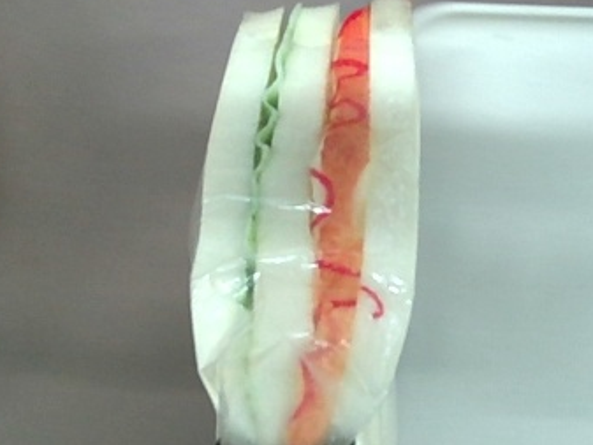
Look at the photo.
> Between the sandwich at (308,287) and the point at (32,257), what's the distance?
205 mm
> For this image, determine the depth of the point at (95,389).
317 mm
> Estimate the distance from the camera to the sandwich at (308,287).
131 mm
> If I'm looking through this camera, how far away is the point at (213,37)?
267 mm
